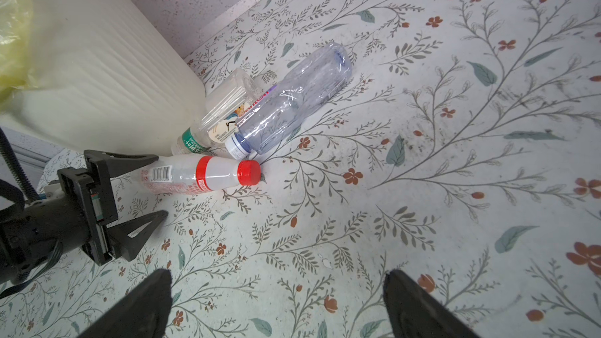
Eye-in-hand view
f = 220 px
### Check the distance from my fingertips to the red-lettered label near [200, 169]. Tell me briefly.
roughly 0.223m

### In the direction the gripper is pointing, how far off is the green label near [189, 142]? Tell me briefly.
Around 0.249m to go.

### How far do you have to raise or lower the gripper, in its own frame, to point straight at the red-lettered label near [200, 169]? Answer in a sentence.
Move the gripper 0.058m down.

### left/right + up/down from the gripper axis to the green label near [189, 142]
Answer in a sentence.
Go 0.133m to the left and 0.047m down.

